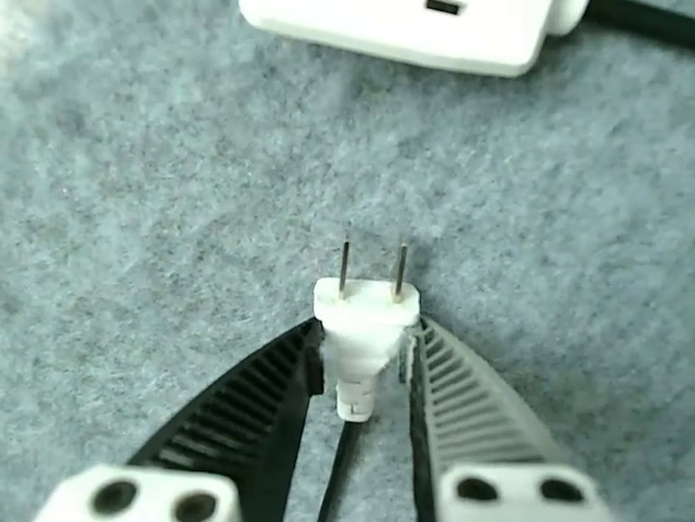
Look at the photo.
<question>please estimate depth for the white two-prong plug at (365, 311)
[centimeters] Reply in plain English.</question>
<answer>It's about 11.4 centimeters away.</answer>
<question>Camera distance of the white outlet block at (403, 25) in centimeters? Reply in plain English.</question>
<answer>Roughly 7.7 centimeters.</answer>
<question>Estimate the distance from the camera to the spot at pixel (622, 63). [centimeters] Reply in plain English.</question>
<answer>Its depth is about 9.7 centimeters.</answer>
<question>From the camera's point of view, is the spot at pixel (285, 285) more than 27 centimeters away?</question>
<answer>no</answer>
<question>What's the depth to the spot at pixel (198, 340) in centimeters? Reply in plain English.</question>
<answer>12.9 centimeters or so.</answer>
